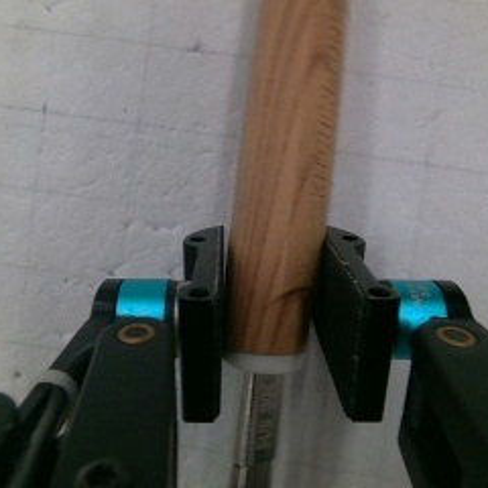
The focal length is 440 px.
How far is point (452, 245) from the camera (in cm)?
10.8
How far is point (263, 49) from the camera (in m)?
0.082
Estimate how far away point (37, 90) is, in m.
0.108
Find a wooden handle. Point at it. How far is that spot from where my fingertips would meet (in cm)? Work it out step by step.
Where the fingertips would meet: pixel (265, 273), depth ≈ 11.4 cm
Wooden handle: pixel (291, 108), depth ≈ 7.9 cm
Ahead = object depth − fingertip depth = 7.9 − 11.4 = -3.5 cm
Right of the fingertips ≈ 0.2 cm
Down from the fingertips ≈ -3.2 cm
Total distance = √(ahead² + right² + down²) = √((-3.5)² + 0.2² + (-3.2)²) = 4.7 cm
